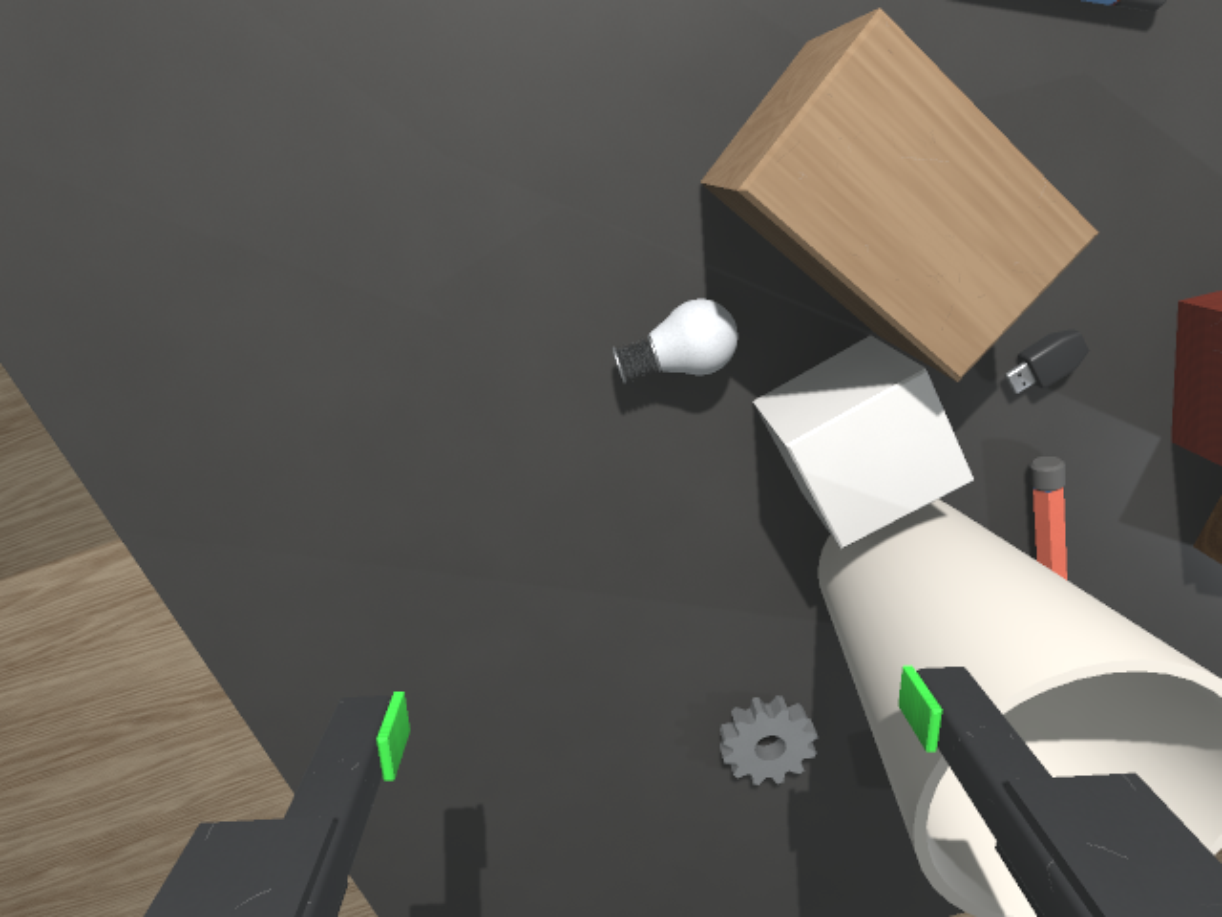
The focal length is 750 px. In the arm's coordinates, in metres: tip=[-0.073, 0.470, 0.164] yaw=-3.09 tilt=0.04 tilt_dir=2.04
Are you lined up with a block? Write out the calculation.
Block: pixel (865, 438)
Spot straight below the gripper: (620, 482)
Gap right in the image ≈ 0.067 m
Gap up in the image ≈ 0.028 m
Image right, in the arm's axes = (cos(yaw), sin(yaw)) = (cos(-3.09), sin(-3.09)) = (-0.999, -0.052)
Image up, in the arm's axes = (-sin(yaw), cos(yaw)) = (0.052, -0.999)
Move = gap right * image right + gap up * image up = 0.067 * (-0.999, -0.052) + 0.028 * (0.052, -0.999) = (-0.065, -0.031) m
New position = tip + move = (-0.073, 0.470) + (-0.065, -0.031) = (-0.138, 0.439) m
Distance to move = sqrt((-0.065)^2 + (-0.031)^2) = 0.072 m
Lined up (within 0.02 m)? 0.072 >= 0.02, so no
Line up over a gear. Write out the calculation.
Gear: pixel (760, 726)
Spot straight below the gripper: (620, 482)
Gap right in the image ≈ 0.050 m
Gap up in the image ≈ -0.101 m
Image right, in the arm's axes = (cos(yaw), sin(yaw)) = (cos(-3.09), sin(-3.09)) = (-0.999, -0.052)
Image up, in the arm's axes = (-sin(yaw), cos(yaw)) = (0.052, -0.999)
Move = gap right * image right + gap up * image up = 0.050 * (-0.999, -0.052) + (-0.101) * (0.052, -0.999) = (-0.055, 0.098) m
New position = tip + move = (-0.073, 0.470) + (-0.055, 0.098) = (-0.128, 0.568) m
Distance to move = sqrt((-0.055)^2 + 0.098^2) = 0.112 m
Lined up before the move (within 0.02 m)? 0.112 >= 0.02, so no
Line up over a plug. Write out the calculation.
Plug: pixel (1049, 360)
Spot straight below the gripper: (620, 482)
Gap right in the image ≈ 0.136 m
Gap up in the image ≈ 0.037 m
Image right, in the arm's axes = (cos(yaw), sin(yaw)) = (cos(-3.09), sin(-3.09)) = (-0.999, -0.052)
Image up, in the arm's axes = (-sin(yaw), cos(yaw)) = (0.052, -0.999)
Move = gap right * image right + gap up * image up = 0.136 * (-0.999, -0.052) + 0.037 * (0.052, -0.999) = (-0.134, -0.044) m
New position = tip + move = (-0.073, 0.470) + (-0.134, -0.044) = (-0.207, 0.426) m
Distance to move = sqrt((-0.134)^2 + (-0.044)^2) = 0.141 m
Lined up before the move (within 0.02 m)? 0.141 >= 0.02, so no
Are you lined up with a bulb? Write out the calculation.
Bulb: pixel (684, 342)
Spot straight below the gripper: (620, 482)
Gap right in the image ≈ 0.019 m
Gap up in the image ≈ 0.052 m
Image right, in the arm's axes = (cos(yaw), sin(yaw)) = (cos(-3.09), sin(-3.09)) = (-0.999, -0.052)
Image up, in the arm's axes = (-sin(yaw), cos(yaw)) = (0.052, -0.999)
Move = gap right * image right + gap up * image up = 0.019 * (-0.999, -0.052) + 0.052 * (0.052, -0.999) = (-0.016, -0.053) m
New position = tip + move = (-0.073, 0.470) + (-0.016, -0.053) = (-0.089, 0.417) m
Distance to move = sqrt((-0.016)^2 + (-0.053)^2) = 0.055 m
Lined up (within 0.02 m)? 0.055 >= 0.02, so no
